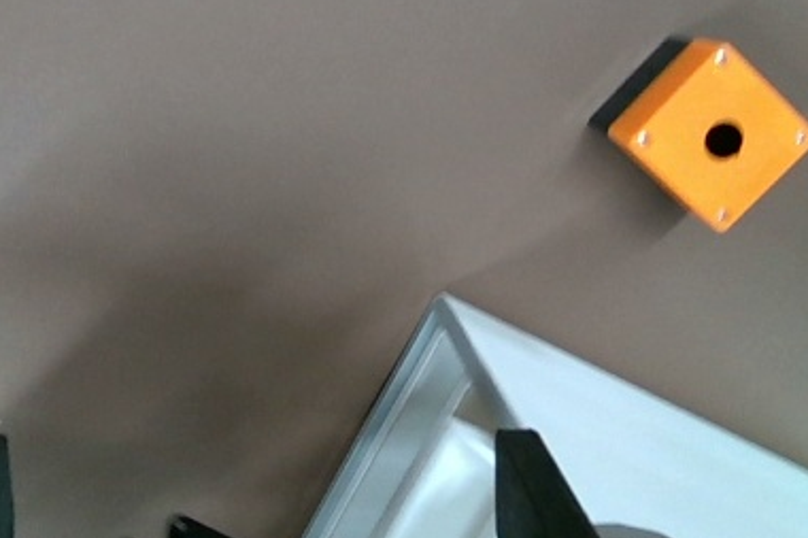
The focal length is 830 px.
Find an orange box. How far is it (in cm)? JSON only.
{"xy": [696, 118], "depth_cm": 43.4}
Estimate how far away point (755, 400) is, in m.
0.538
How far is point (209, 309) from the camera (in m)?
0.516
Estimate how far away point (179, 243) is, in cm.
50.6
